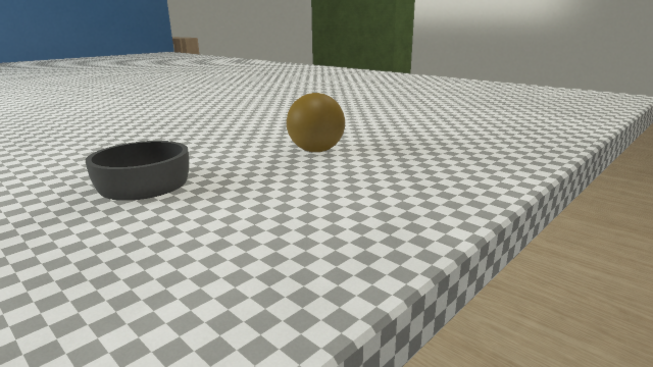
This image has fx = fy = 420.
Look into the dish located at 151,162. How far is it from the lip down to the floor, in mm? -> 16
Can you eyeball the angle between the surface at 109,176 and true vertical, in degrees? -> 2
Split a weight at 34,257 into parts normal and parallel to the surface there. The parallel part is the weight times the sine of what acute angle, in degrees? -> 0
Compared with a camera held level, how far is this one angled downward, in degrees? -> 21
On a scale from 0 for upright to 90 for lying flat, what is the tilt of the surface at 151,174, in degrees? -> 3
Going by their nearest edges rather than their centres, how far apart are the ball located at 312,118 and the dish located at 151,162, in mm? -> 72
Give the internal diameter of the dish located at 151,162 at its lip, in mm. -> 49
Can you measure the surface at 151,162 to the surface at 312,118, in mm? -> 109
